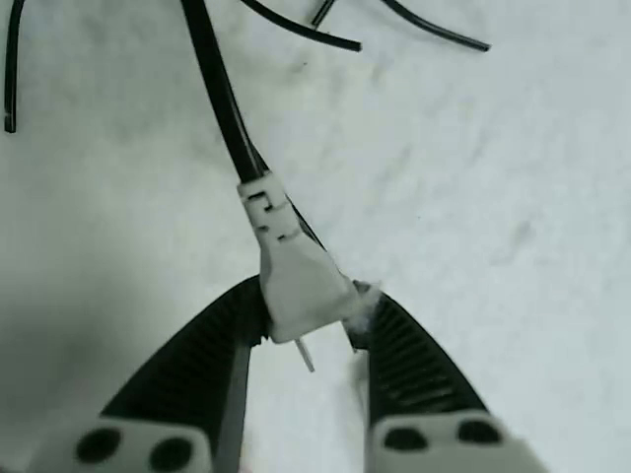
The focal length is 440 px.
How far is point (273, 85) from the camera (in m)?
0.200
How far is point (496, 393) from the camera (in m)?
0.224
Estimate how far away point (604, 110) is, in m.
0.217
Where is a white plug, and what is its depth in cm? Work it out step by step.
Pixel: (308, 295)
Edges: (258, 180), (319, 327)
Span in the image = sqrt((319 - 258)**2 + (327 - 180)**2) = 159 px
True span ~ 4.2 cm
Distance = focal length * true span / span in the image = 440 * 4.2 / 159 = 11.6 cm
